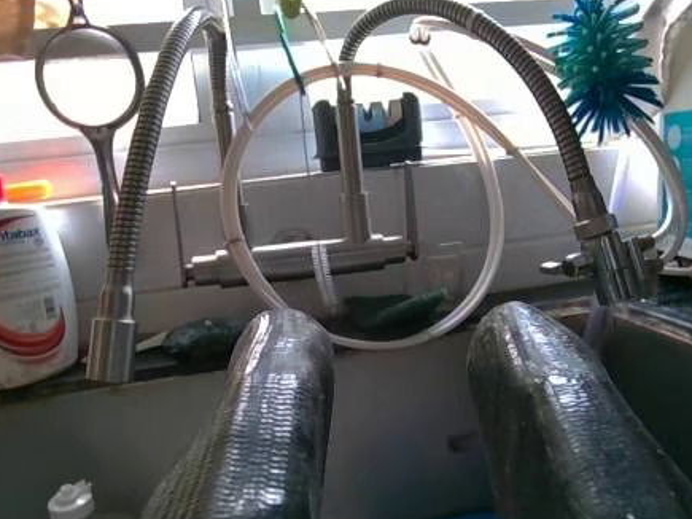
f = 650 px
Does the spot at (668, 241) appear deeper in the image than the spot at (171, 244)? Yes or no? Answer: No
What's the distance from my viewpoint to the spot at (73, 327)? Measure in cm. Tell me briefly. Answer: 50.3 cm, roughly.
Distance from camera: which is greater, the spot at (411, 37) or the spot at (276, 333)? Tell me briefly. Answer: The spot at (411, 37) is the farther one.
